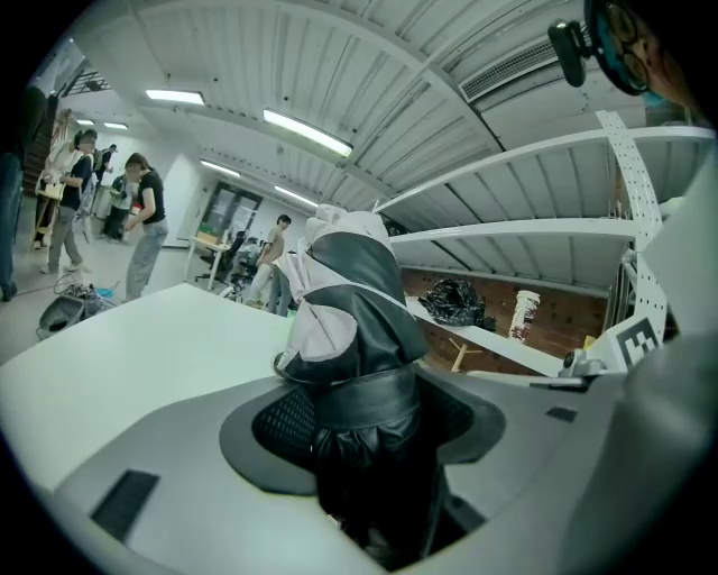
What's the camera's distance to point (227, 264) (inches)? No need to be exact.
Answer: 98 in
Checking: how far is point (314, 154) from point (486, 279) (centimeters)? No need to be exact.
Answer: 286 cm
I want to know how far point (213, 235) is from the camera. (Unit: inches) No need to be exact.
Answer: 84 in
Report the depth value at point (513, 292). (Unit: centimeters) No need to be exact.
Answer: 92 cm
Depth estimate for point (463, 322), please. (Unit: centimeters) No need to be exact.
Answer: 55 cm
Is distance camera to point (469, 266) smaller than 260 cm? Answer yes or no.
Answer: yes
